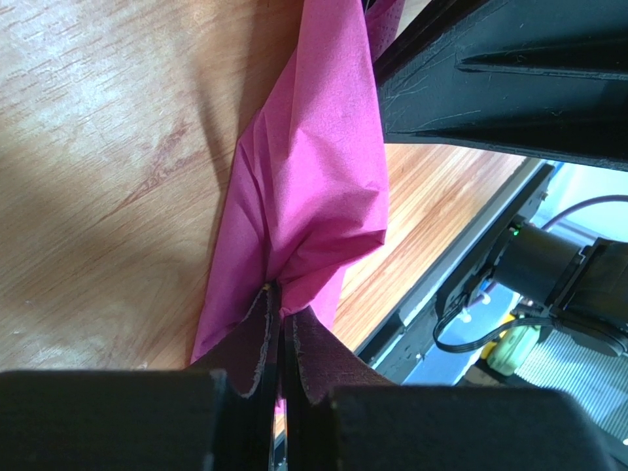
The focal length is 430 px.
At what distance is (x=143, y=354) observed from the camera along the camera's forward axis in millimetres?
124

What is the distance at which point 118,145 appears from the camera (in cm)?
8.7

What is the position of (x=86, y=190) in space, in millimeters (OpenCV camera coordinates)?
(-48, -10, 86)

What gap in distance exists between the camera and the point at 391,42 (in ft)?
0.423

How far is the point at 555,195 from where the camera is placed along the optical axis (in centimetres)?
53.2

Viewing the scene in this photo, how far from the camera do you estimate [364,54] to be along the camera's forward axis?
10.5 centimetres

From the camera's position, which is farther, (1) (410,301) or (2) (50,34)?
(1) (410,301)

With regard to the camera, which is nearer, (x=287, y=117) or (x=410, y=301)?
(x=287, y=117)

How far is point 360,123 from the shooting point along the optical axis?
11.1 cm

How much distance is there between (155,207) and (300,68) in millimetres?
50

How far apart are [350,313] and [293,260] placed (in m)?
0.116

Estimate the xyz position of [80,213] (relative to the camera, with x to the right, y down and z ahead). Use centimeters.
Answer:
(-5.0, -0.5, 8.7)

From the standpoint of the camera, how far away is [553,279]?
37.3cm

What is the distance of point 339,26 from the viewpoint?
102 mm

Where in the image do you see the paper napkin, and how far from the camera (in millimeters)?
(322, 167), 115 millimeters

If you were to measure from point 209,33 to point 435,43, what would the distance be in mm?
53

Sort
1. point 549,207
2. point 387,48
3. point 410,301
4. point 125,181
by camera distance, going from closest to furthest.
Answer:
point 125,181 < point 387,48 < point 410,301 < point 549,207

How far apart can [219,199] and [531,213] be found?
42.7 cm
